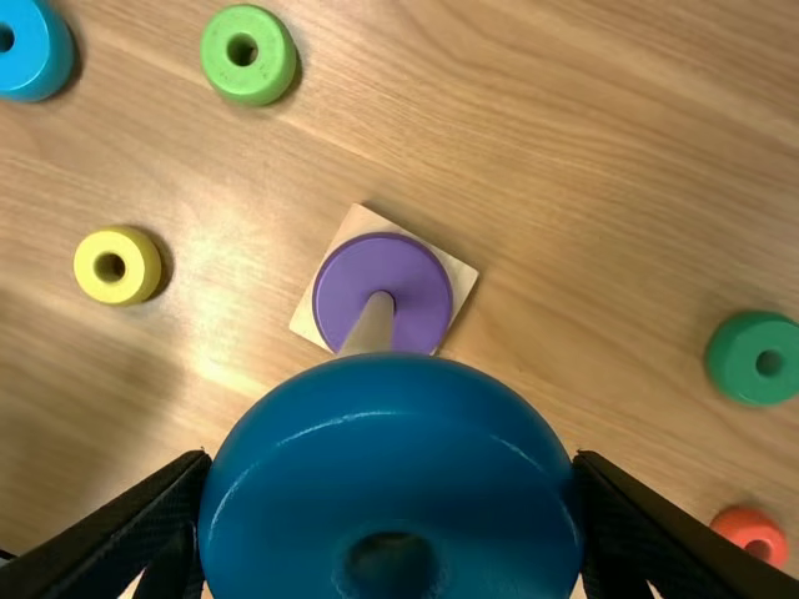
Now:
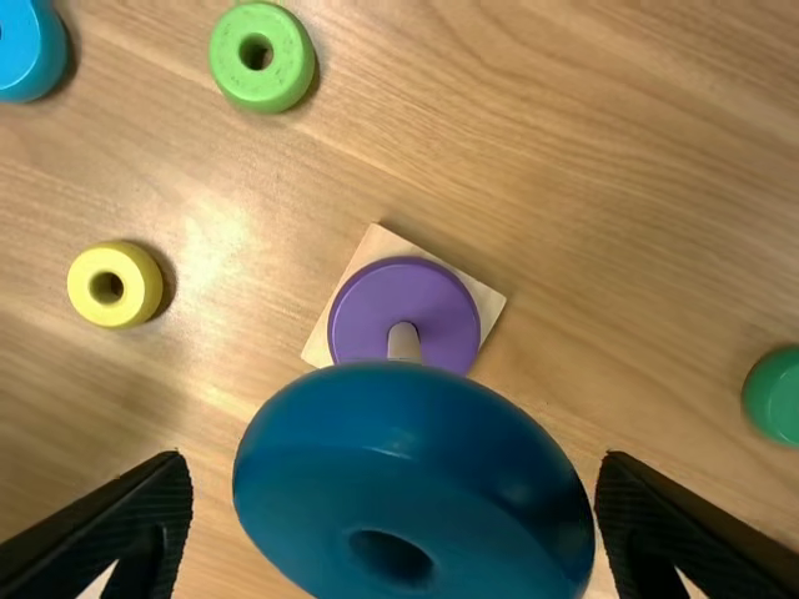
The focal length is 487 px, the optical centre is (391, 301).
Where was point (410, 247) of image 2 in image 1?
[388, 225]
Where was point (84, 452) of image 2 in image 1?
[90, 424]
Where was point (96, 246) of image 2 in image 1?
[100, 230]
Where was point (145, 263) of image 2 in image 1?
[145, 246]
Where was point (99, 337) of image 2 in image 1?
[103, 315]
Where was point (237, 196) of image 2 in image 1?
[228, 183]
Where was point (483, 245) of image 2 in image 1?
[456, 222]
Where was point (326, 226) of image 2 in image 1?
[310, 208]
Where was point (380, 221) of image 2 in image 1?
[359, 201]
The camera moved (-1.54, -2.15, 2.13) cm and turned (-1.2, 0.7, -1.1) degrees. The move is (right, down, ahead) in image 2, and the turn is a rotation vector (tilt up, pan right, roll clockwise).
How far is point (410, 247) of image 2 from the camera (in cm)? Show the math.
Same point in image 1: (388, 225)
Lens distortion: small
Corrected for the turn = (388, 225) rotated by (1.2, -0.7, 1.1) degrees = (384, 214)
Parallax in y = 214 - 247 = -33 px
Pixels from centre = 214 - 301 = -87 px
Depth = (focal length * move down - pixels from centre * move ahead) / parallax = (487 * (-2.15) - (-87) * 2.13) / (-33) = (-1047.05 - (-185.31)) / (-33) = -861.74 / (-33) = 26.1 cm
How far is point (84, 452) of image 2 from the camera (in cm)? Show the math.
Same point in image 1: (90, 424)
Lens distortion: small
Corrected for the turn = (90, 424) rotated by (1.2, -0.7, 1.1) degrees = (81, 408)
Parallax in y = 408 - 452 = -44 px
Pixels from centre = 408 - 301 = 107 px
Depth = (focal length * move down - pixels from centre * move ahead) / parallax = (487 * (-2.15) - 107 * 2.13) / (-44) = (-1047.05 - 227.91) / (-44) = -1274.96 / (-44) = 29.0 cm
